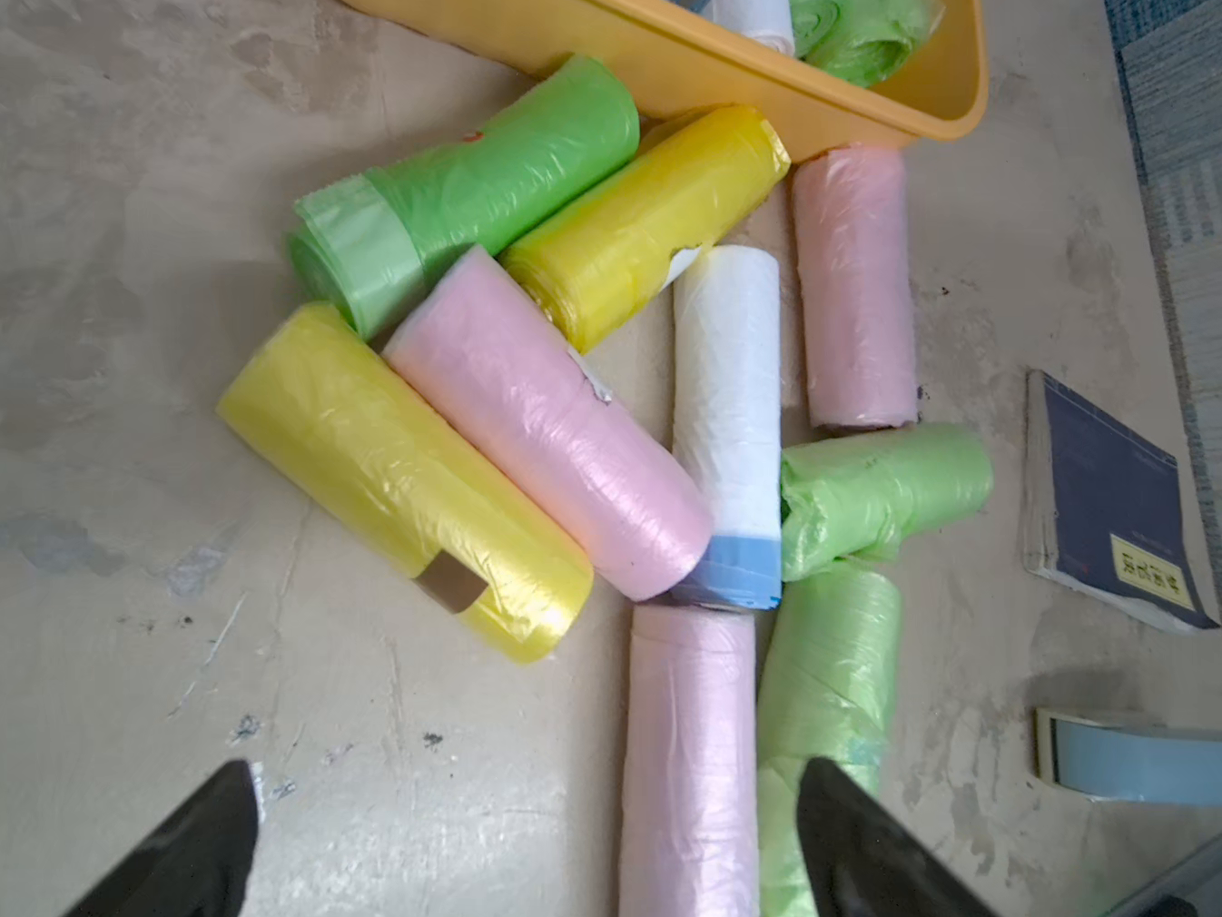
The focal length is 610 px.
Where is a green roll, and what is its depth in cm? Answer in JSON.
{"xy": [877, 487], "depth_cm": 26.7}
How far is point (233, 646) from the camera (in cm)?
19.7
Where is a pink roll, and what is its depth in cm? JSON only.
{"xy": [477, 350], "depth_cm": 19.9}
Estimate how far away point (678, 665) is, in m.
0.229
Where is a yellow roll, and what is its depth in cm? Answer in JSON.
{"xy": [314, 403], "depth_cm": 17.9}
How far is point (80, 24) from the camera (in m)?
0.200
